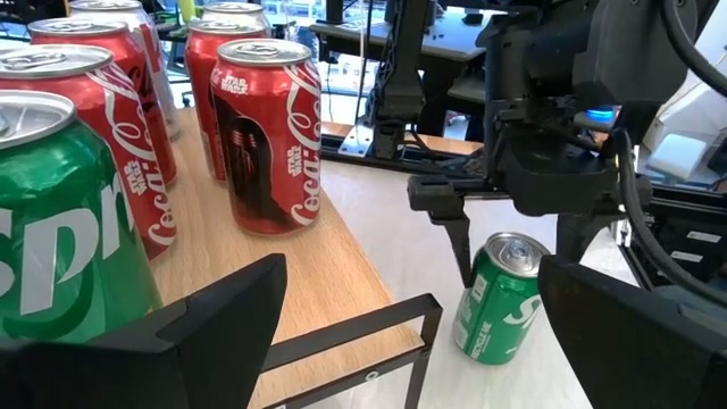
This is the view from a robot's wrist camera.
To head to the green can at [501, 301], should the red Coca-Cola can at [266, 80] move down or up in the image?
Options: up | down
down
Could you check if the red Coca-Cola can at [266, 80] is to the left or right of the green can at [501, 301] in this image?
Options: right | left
left
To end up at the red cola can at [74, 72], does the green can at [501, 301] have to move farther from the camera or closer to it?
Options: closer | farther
closer
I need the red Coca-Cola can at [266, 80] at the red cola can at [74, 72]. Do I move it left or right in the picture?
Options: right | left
left
